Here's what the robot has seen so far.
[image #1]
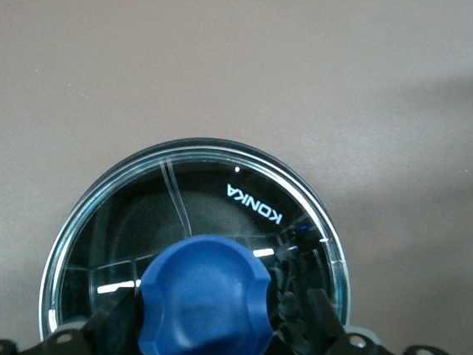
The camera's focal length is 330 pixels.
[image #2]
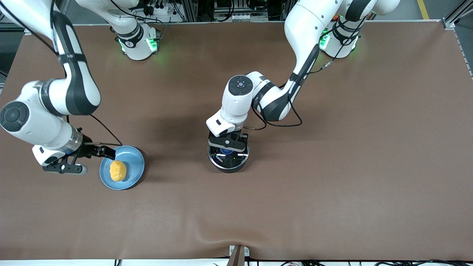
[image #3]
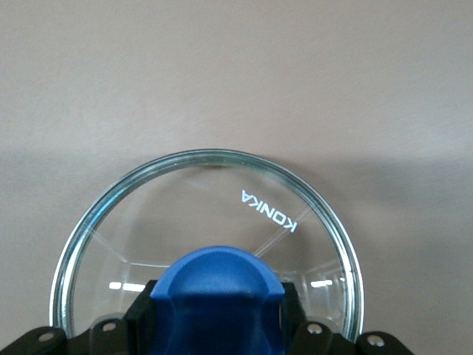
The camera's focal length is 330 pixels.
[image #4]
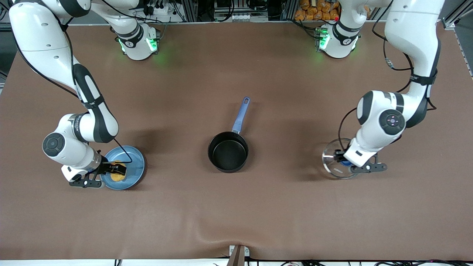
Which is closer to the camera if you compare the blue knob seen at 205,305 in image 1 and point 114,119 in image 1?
the blue knob seen at 205,305 in image 1
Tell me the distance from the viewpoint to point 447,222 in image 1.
approx. 29.1 centimeters
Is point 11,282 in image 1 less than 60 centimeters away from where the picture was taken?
yes
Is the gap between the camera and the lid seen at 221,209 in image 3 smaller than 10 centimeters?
no
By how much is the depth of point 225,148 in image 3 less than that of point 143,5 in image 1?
5.7 centimeters
